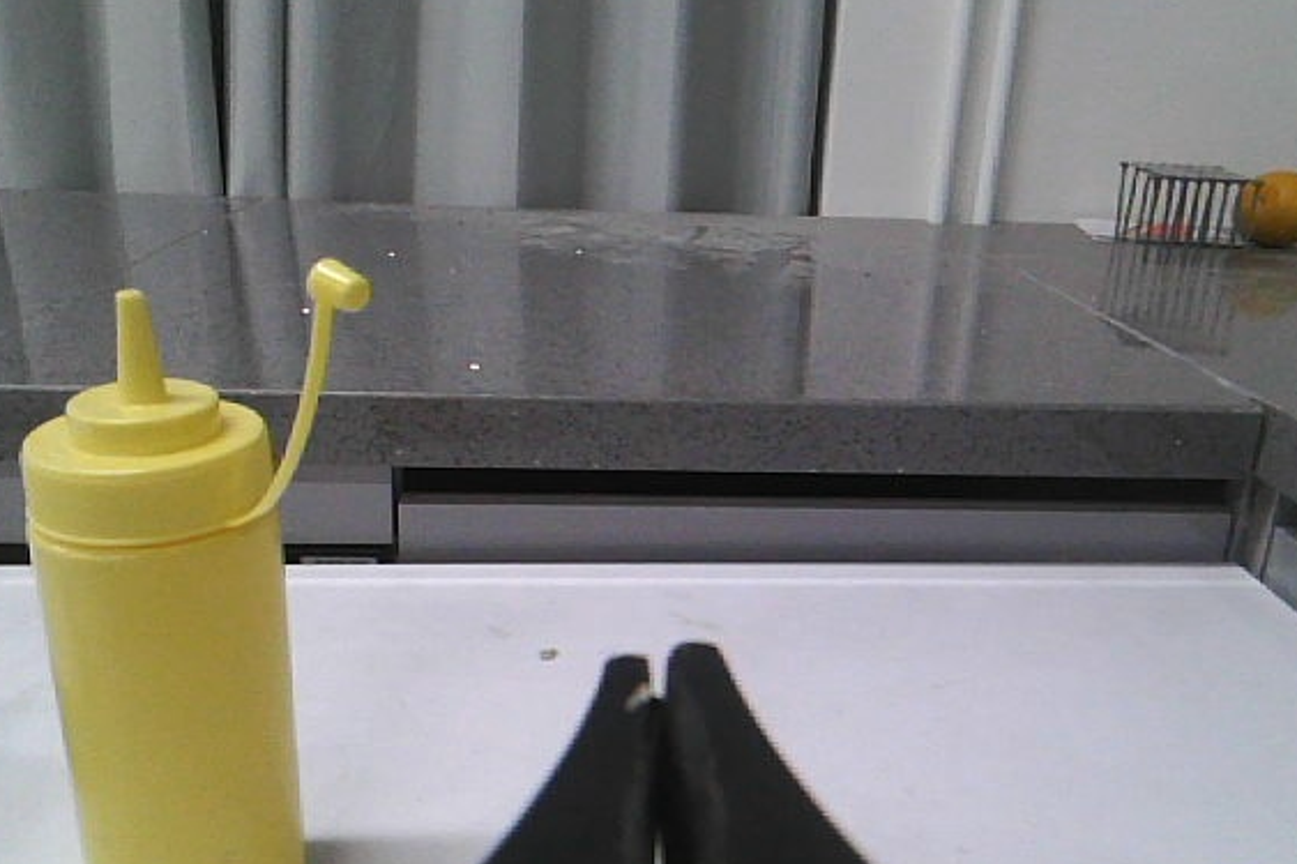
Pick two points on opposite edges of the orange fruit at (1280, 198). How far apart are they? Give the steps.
Real size ~ 6.9 cm
Edges: (1280, 171), (1280, 247)
Size in the image = 247 - 171 = 76 px
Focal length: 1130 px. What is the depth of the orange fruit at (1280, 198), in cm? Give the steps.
Depth = focal length * real size / size in the image = 1130 * 6.9 / 76 = 102.6 cm
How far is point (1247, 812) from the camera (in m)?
0.429
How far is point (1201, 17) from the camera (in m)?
1.132
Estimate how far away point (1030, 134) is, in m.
1.157
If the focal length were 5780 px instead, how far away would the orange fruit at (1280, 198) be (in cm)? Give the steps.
Depth = focal length * real size / size in the image = 5780 * 6.9 / 76 = 524.8 cm
